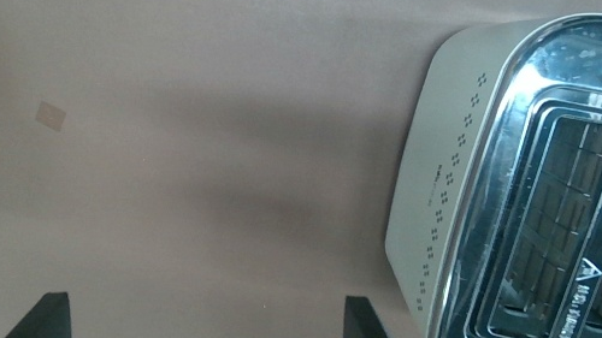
If I wanted my jaws lined up with the toaster seen at <506, 237>, how far would I slide sideways?
Answer:
Right 16.6 cm.
Ignoring left-right and up-down, how far ahead of the fingers along the gripper's pointing direction is the toaster seen at <506, 237>?
Answer:
10.4 cm.
